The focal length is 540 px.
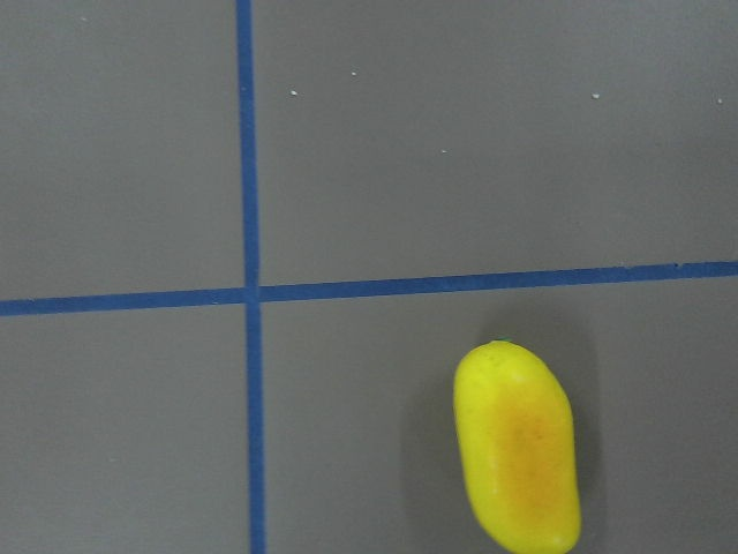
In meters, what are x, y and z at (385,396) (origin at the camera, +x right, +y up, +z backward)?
(0.010, -0.071, -0.326)

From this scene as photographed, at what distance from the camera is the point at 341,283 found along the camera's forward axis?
32.8cm

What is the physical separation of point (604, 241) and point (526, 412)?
0.126m

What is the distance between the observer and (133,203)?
333mm

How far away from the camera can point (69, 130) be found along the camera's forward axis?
13.20 inches

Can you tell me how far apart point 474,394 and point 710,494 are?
175mm

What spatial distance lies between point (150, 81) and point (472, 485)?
1.004ft

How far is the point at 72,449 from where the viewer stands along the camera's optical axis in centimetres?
32.9

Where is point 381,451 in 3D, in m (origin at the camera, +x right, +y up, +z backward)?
(0.007, -0.105, -0.325)

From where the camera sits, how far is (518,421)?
0.268 m

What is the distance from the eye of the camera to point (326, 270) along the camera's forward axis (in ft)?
1.080

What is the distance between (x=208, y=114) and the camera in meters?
0.334

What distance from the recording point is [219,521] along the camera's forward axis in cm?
32.6

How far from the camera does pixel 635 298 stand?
32.7 cm

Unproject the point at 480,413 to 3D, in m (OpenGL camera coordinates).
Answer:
(0.057, -0.068, -0.272)

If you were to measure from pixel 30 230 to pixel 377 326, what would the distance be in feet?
0.738

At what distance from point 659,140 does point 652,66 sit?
47 mm

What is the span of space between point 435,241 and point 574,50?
0.148m
